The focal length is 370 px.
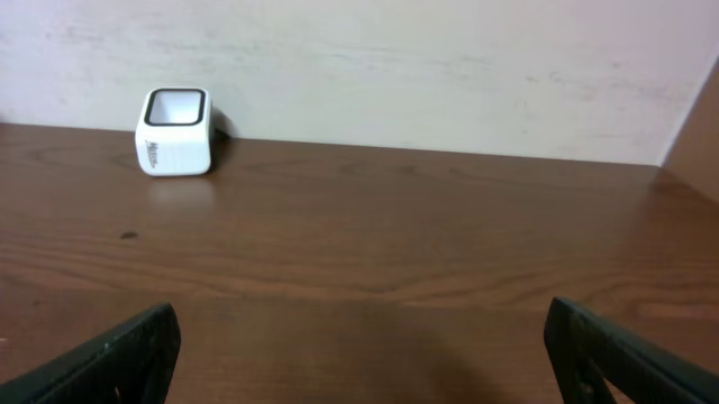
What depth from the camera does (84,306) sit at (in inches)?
11.54

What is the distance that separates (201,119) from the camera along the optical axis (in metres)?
0.47

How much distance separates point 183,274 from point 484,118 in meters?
0.48

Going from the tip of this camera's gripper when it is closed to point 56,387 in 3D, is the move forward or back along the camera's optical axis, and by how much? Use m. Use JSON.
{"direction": "back", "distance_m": 0.036}

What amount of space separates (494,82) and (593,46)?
5.73 inches

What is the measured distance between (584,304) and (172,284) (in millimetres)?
376

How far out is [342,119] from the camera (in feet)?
1.90

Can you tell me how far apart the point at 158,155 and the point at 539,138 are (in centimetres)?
57.1

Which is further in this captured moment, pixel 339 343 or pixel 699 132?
pixel 699 132

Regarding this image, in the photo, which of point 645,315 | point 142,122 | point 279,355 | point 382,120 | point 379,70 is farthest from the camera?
point 382,120

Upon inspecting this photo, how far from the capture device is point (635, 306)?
33.8 centimetres

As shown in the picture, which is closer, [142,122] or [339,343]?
[339,343]

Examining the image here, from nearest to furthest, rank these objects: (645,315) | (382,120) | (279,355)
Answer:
(279,355) → (645,315) → (382,120)

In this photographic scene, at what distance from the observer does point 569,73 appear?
546mm

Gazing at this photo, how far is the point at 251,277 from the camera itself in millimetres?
334

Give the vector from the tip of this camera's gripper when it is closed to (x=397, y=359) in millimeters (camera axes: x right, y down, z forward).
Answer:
(31, 85, 179)

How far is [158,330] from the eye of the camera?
0.08 meters

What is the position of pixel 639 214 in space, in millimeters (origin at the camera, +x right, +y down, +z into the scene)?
(381, 19, 484)

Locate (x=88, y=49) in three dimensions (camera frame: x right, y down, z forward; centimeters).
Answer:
(-39.0, -22.0, 52.5)

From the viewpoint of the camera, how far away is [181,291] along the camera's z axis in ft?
1.03

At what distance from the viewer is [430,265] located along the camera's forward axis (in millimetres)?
368

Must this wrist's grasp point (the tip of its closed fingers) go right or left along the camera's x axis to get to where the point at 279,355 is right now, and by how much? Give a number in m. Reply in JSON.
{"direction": "left", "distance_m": 0.057}

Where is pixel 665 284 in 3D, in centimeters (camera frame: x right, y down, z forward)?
(31.6, 8.6, 36.9)

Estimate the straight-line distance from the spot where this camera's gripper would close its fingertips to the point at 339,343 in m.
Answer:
0.20

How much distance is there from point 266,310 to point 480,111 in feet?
1.47

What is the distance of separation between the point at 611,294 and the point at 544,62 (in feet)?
1.16

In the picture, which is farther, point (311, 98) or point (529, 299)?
point (311, 98)
